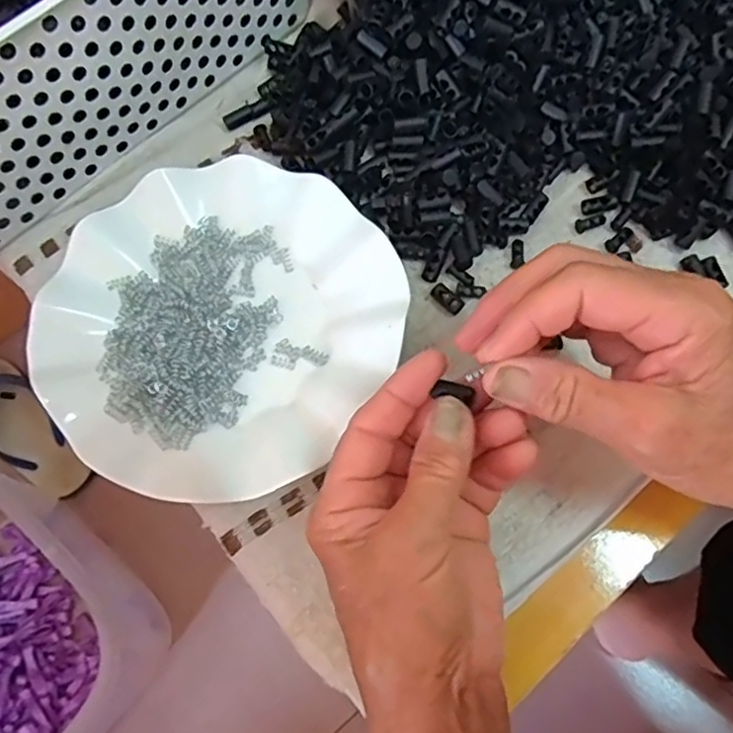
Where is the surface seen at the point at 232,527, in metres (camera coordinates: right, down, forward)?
(-0.066, 0.079, 0.302)

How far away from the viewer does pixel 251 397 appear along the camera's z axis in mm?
319

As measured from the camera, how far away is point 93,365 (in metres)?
0.317

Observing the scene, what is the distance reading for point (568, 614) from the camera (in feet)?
2.137

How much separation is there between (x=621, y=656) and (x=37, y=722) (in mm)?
660

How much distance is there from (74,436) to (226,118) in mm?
211

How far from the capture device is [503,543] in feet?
0.966

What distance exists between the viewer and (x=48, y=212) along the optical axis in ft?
1.176

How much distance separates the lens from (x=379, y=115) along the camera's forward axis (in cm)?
35.3

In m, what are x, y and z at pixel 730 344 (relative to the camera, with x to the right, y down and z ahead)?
(0.124, -0.008, 0.210)

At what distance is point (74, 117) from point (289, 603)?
27.1 cm

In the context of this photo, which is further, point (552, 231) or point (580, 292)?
point (552, 231)

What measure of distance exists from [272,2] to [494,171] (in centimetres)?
16.7

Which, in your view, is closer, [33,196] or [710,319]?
[710,319]

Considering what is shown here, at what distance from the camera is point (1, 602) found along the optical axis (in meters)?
0.729

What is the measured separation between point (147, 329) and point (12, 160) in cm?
10.9

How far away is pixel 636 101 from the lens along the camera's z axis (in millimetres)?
339

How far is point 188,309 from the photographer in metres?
0.331

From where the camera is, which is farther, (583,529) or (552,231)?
(552,231)

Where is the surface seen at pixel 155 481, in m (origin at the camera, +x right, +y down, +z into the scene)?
(-0.100, 0.055, 0.292)

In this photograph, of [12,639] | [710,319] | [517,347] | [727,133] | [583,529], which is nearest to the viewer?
[710,319]

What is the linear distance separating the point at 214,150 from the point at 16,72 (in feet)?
0.379

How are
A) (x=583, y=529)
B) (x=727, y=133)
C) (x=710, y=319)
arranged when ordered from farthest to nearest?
1. (x=727, y=133)
2. (x=583, y=529)
3. (x=710, y=319)
